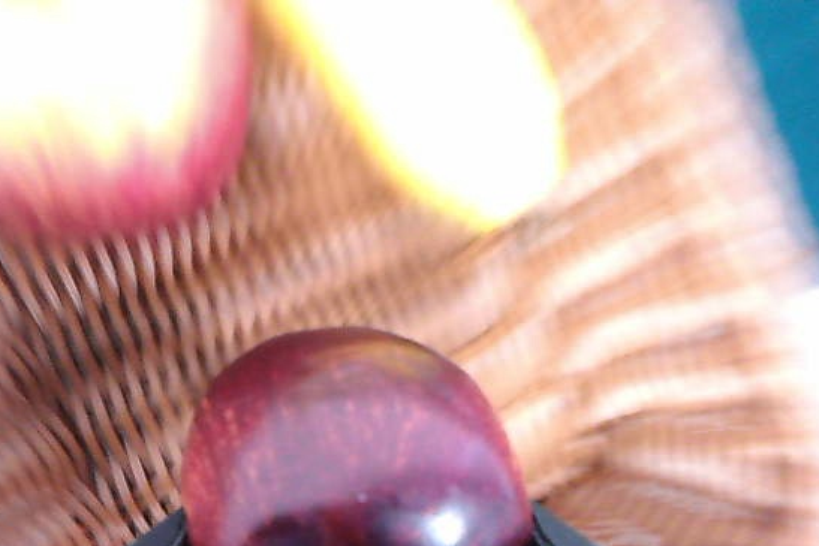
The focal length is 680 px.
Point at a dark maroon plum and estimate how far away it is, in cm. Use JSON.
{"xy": [354, 494], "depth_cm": 10.1}
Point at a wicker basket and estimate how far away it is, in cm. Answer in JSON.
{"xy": [41, 374], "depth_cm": 18.0}
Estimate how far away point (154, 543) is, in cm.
10.6
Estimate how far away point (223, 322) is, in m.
0.189
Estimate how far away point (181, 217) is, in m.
0.148
